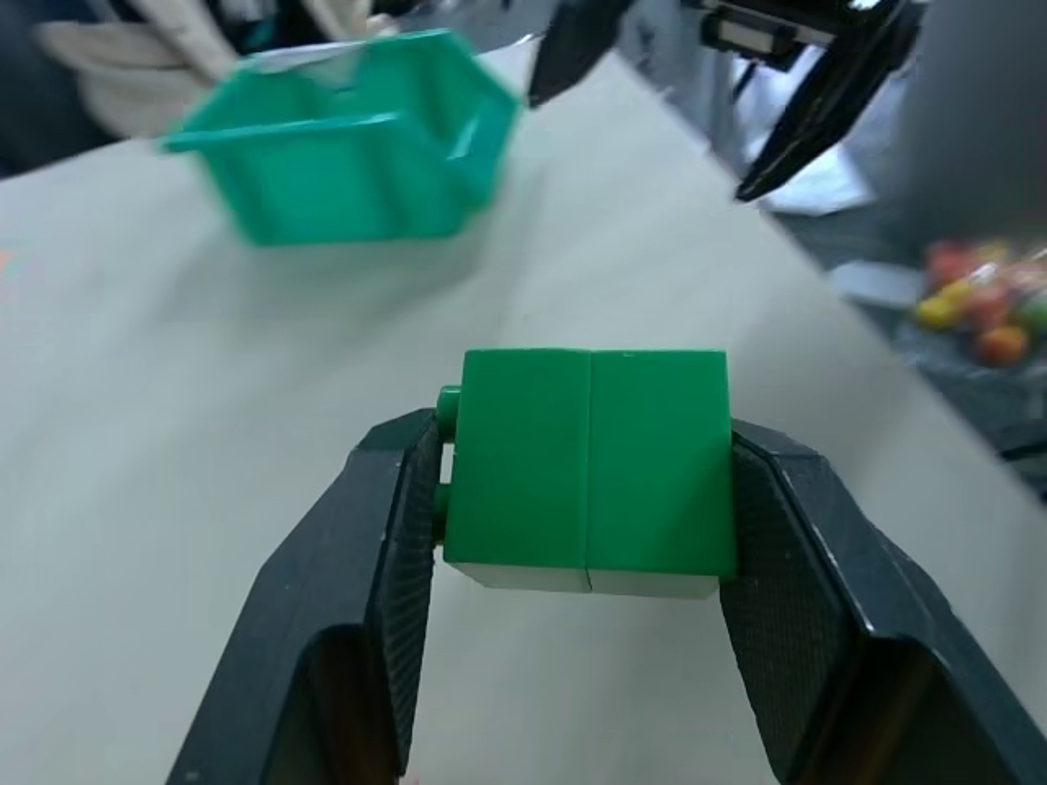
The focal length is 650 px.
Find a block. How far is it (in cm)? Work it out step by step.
Position in the image: (521, 424)
Opposite edges: (451, 470), (584, 471)
Span in pixels = √((584 - 451)² + (471 - 470)²) = 133 px
Real span ≈ 1.9 cm
Depth = focal length × real span / span in pixels = 650 × 1.9 / 133 = 9.3 cm
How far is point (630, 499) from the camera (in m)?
0.09
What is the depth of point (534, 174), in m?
0.42
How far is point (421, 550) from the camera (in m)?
0.08
